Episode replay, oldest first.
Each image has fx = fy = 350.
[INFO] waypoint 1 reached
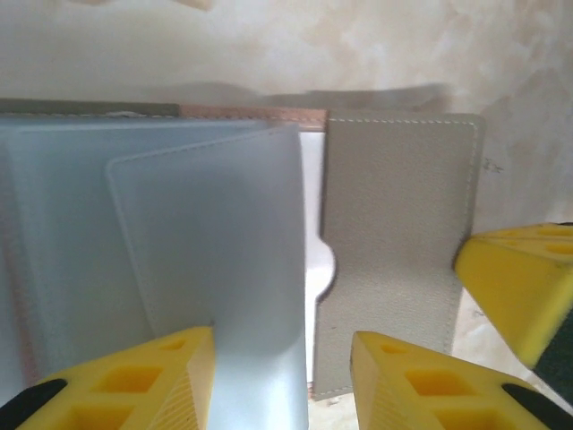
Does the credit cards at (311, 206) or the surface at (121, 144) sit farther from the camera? the credit cards at (311, 206)
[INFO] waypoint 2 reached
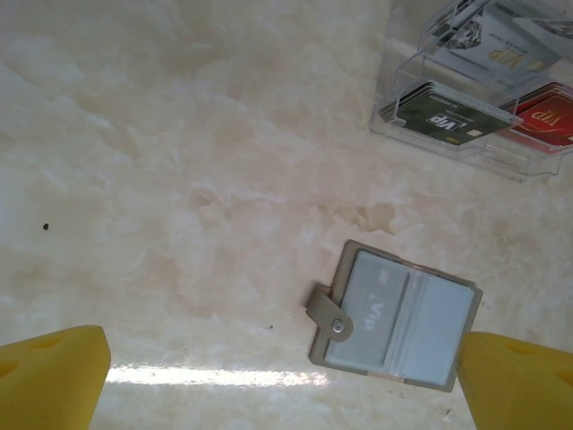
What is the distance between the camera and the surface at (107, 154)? 22.7 centimetres
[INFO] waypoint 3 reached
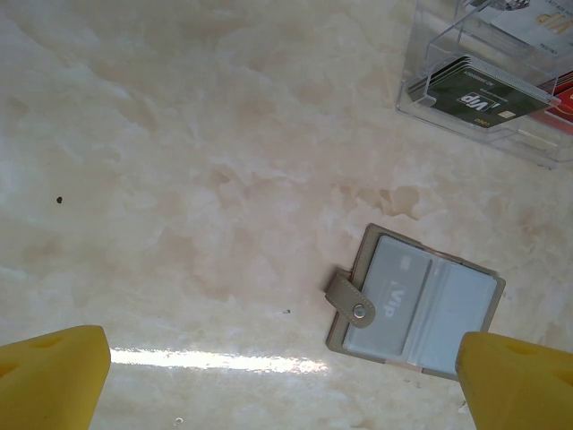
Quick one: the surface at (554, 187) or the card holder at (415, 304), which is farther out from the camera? the surface at (554, 187)
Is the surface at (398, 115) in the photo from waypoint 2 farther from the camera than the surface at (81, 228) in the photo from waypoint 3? yes
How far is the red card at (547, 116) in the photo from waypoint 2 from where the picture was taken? 28.8 centimetres
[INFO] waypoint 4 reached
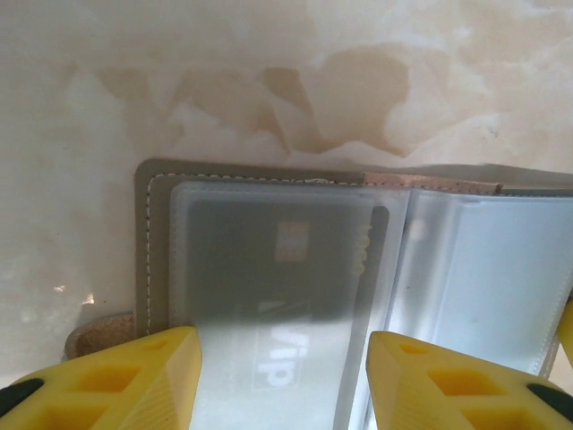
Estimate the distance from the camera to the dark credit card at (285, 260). 9.3 centimetres
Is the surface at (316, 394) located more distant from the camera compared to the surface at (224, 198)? yes
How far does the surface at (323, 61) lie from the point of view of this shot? 8.7 centimetres
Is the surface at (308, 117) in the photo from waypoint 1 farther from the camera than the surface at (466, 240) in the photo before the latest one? no
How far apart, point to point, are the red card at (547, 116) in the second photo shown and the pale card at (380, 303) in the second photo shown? 20.7 centimetres
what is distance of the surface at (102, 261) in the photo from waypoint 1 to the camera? 8.4 centimetres
